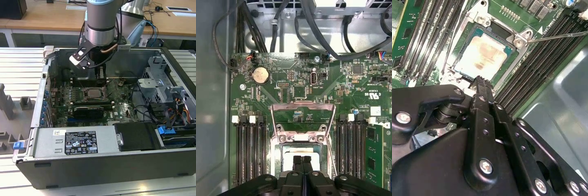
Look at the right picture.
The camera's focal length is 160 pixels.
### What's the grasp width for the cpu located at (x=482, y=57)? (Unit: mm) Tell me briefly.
From the image, the width of the cpu located at (x=482, y=57) is estimated at 51 millimetres.

